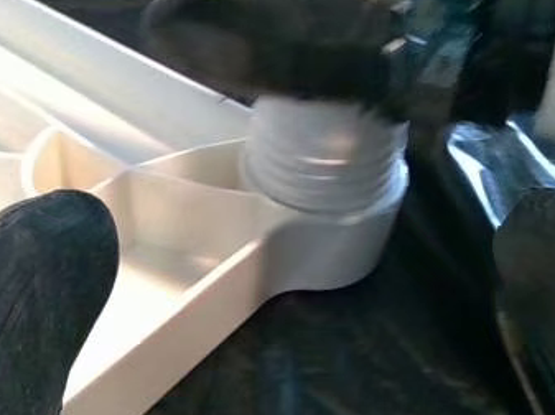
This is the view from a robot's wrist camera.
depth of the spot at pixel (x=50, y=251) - 7.9 cm
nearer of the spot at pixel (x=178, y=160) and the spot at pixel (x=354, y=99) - the spot at pixel (x=354, y=99)
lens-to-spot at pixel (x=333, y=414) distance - 19.3 cm
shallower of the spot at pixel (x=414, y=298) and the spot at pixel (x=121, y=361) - the spot at pixel (x=121, y=361)
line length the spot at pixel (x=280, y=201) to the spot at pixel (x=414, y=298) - 5.7 cm
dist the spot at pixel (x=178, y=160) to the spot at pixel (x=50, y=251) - 13.6 cm
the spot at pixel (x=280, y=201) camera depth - 20.4 cm
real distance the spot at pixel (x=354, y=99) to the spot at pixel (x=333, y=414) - 8.8 cm
